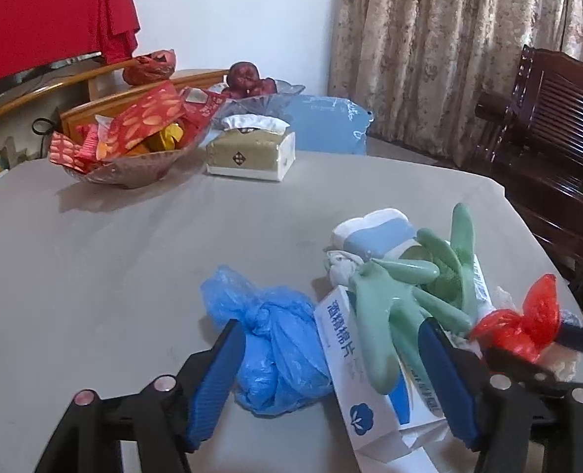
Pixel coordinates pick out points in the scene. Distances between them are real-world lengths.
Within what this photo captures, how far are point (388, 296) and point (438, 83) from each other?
206.0 cm

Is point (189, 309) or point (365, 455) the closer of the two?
point (365, 455)

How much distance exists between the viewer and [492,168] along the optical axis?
3.361 feet

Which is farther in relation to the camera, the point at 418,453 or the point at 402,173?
the point at 402,173

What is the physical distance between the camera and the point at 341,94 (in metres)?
2.316

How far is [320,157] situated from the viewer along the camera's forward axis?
0.506m

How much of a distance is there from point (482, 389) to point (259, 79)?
0.701m

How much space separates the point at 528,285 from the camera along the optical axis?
0.251 m

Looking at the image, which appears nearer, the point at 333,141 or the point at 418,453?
the point at 418,453

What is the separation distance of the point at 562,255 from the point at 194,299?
133.4 centimetres

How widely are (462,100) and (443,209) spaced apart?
5.769 ft

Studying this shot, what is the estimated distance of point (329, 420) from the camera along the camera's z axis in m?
0.166

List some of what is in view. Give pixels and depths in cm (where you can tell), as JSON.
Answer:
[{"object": "white box", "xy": [371, 390]}, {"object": "blue bag", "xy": [278, 346], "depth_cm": 17.2}, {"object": "table", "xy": [85, 262], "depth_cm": 28.6}]

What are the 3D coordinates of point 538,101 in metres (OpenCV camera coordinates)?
(1.327, -0.777, 1.127)

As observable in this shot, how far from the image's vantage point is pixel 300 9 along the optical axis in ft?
5.975

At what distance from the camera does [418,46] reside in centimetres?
166.7

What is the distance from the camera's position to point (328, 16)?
203.1 cm

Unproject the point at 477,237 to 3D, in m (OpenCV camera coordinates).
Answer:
(0.228, 0.000, 0.322)
